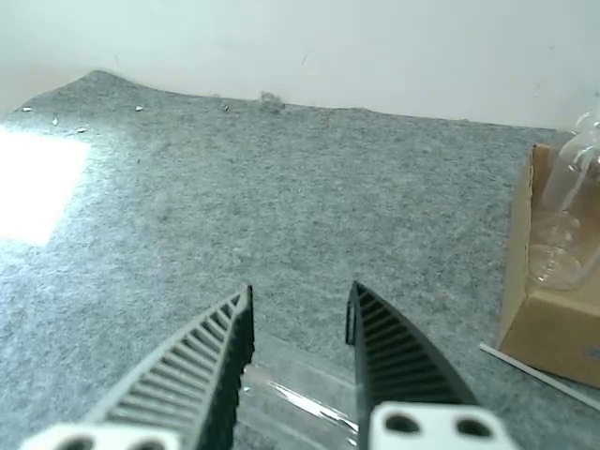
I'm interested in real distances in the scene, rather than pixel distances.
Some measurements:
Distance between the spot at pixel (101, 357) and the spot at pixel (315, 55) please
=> 444 millimetres.
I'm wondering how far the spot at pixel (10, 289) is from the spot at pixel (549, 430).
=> 395 millimetres.
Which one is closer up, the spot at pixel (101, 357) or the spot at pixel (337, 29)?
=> The spot at pixel (101, 357).
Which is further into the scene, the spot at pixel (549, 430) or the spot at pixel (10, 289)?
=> The spot at pixel (10, 289).
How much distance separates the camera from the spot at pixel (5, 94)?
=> 792 millimetres.
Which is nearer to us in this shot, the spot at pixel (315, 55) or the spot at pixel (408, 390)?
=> The spot at pixel (408, 390).
